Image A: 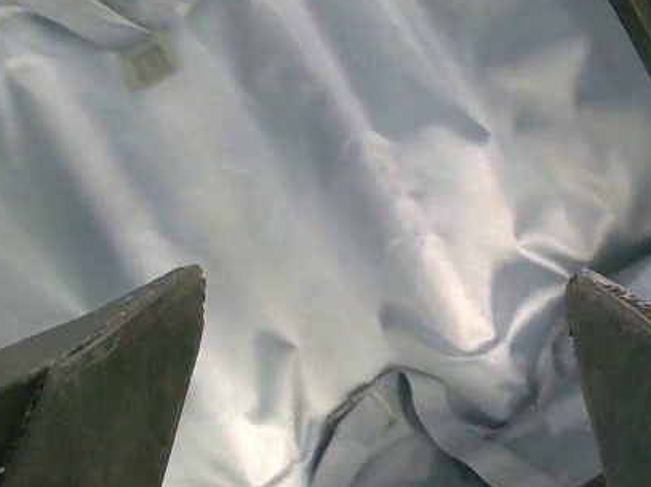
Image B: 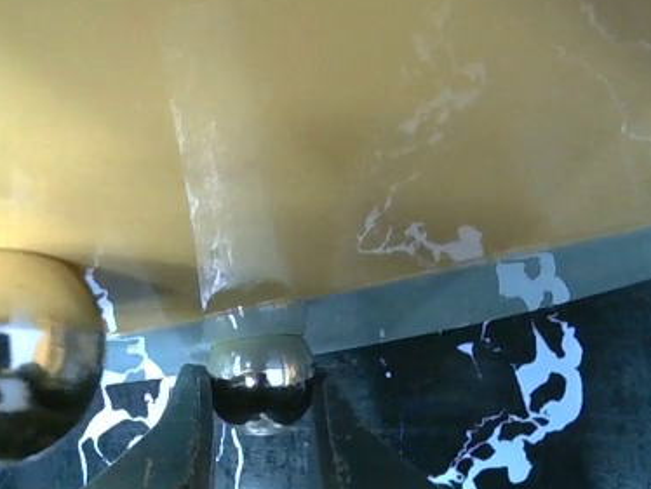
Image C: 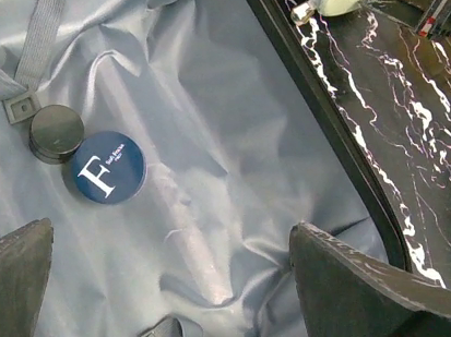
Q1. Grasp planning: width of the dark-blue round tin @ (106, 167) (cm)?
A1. 6.2 cm

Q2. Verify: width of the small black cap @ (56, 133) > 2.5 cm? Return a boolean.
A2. true

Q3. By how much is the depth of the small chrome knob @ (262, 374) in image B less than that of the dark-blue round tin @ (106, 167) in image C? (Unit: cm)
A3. 23.6 cm

